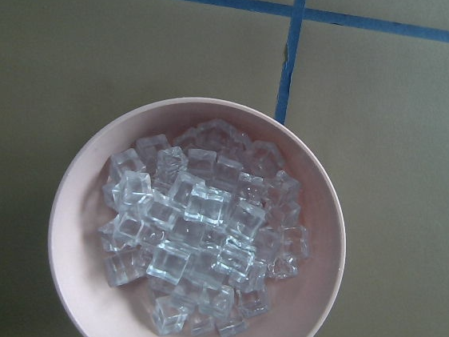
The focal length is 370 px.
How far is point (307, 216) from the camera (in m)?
0.306
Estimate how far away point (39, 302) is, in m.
0.357
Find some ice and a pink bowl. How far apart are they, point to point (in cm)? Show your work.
Ice: pixel (168, 318), depth: about 29.9 cm
Pink bowl: pixel (111, 316), depth: about 28.6 cm
Gap in the image plane: about 4.2 cm
Depth gap = 29.9 - 28.6 = 1.3 cm
Distance = sqrt(gap in the image plane^2 + depth gap^2) = sqrt(4.2^2 + 1.3^2) = 4.4 cm
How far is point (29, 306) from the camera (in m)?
0.357
